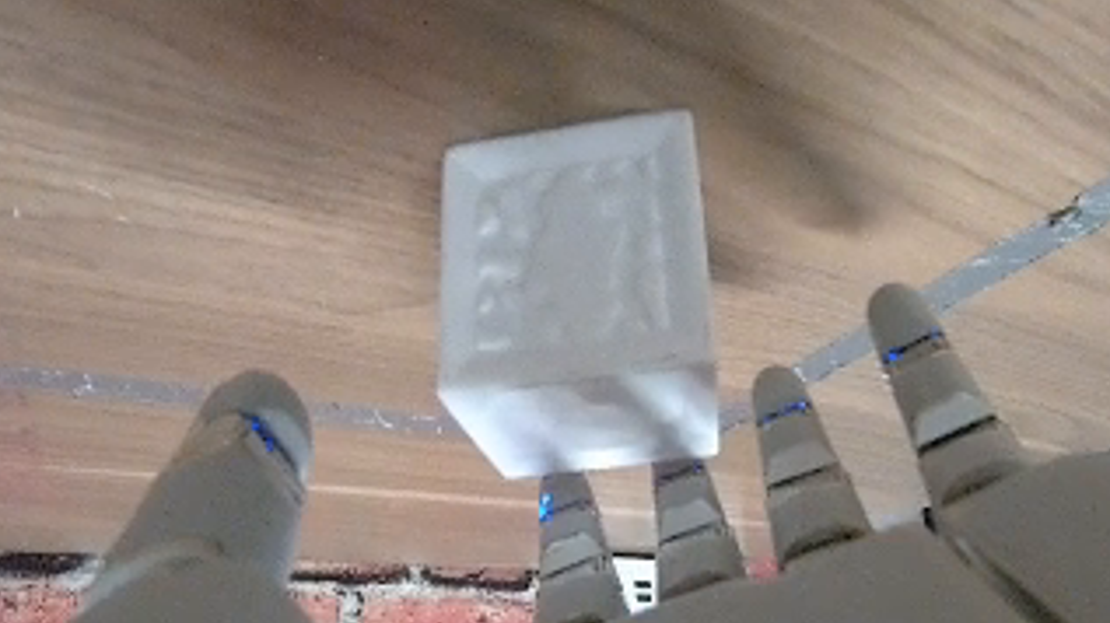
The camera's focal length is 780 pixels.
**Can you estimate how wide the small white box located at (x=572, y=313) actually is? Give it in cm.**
Approximately 5.2 centimeters.

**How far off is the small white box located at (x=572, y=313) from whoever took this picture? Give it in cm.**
Approximately 14.7 centimeters.

